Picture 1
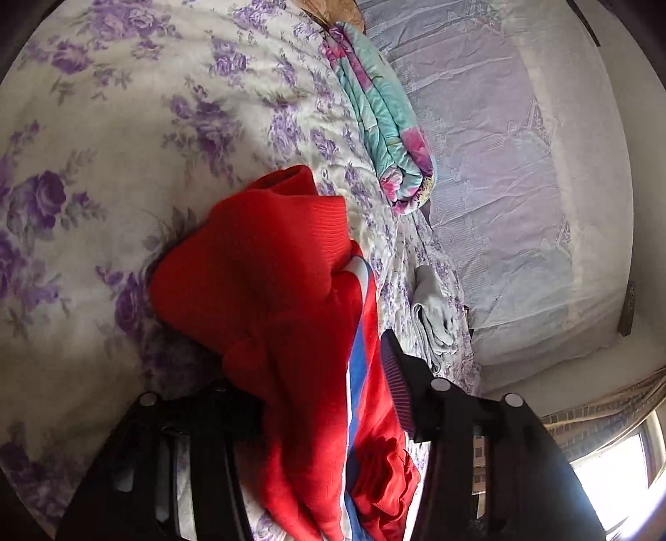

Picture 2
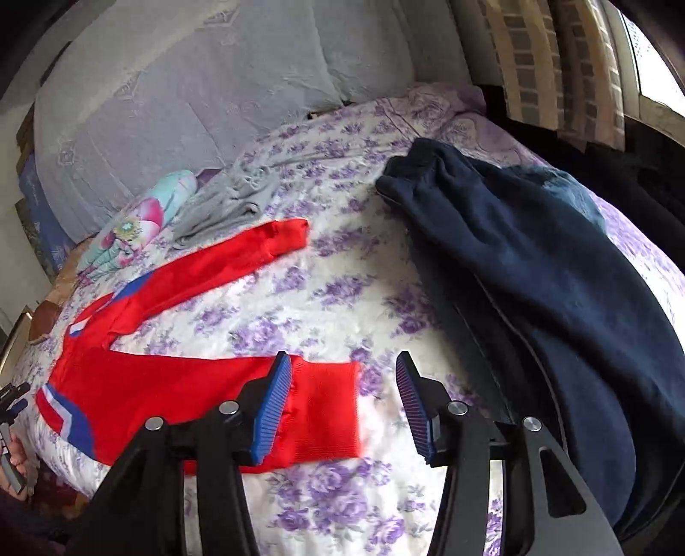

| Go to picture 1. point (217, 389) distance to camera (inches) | 2.9 |
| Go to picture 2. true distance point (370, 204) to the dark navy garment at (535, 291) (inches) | 12.0 |
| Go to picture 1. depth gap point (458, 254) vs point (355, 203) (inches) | 22.0 |
